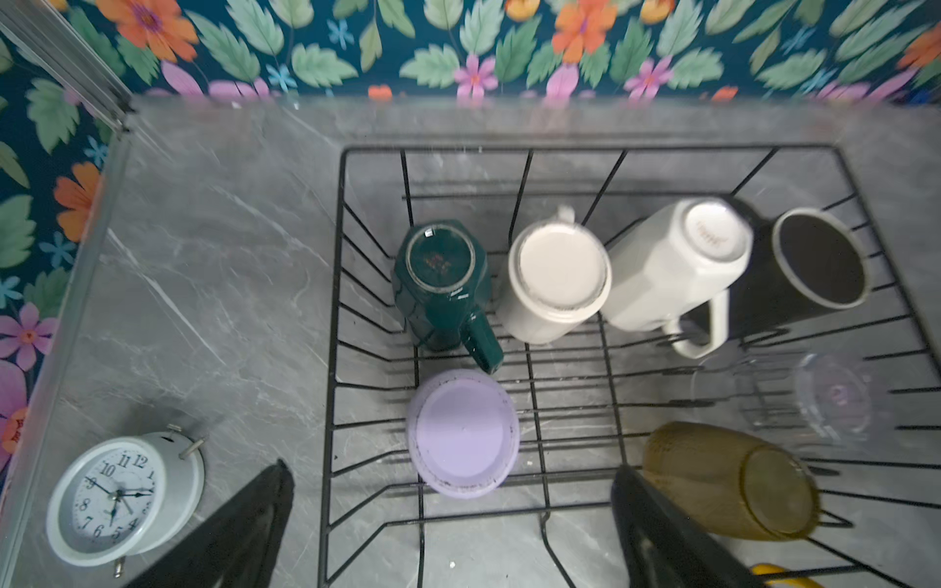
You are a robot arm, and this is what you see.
> Along the approach vector, what's the offset from the TCP to the teal mug near (442,268) (centimetres)? Answer in JSON.
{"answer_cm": 14.1}
> how far forward must the claw go to be level with the black mug near (805,278)
Use centimetres. Answer in JSON.
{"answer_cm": 16.1}
> Robot self-check: advance 2.9 centimeters in gripper direction; still short of the lilac tumbler? Answer in JSON.
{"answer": true}
> Quick one: lateral offset from the jaws to the teal mug near (442,268) (centimetres)? Answer in JSON. Count right as positive.
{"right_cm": -0.4}
